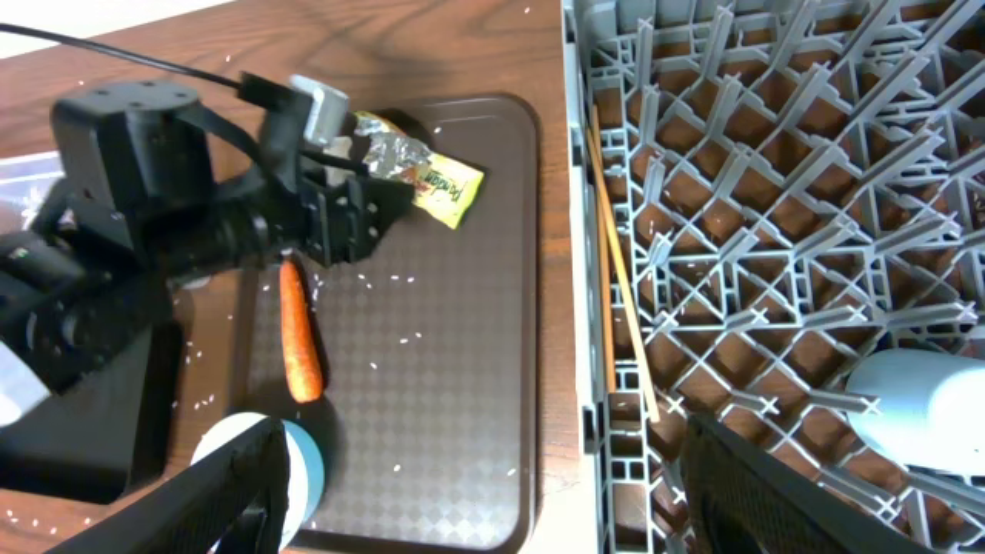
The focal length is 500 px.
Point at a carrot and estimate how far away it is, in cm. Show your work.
Pixel: (305, 383)
Endpoints: (281, 264), (308, 400)
Span in the image = sqrt((308 - 281)^2 + (400 - 264)^2) = 139 px
Physical span: about 13.4 cm
Depth = focal length * physical span / span in the image = 500 * 13.4 / 139 = 48.2 cm
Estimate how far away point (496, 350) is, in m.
0.432
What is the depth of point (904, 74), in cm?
32.1
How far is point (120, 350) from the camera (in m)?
0.297
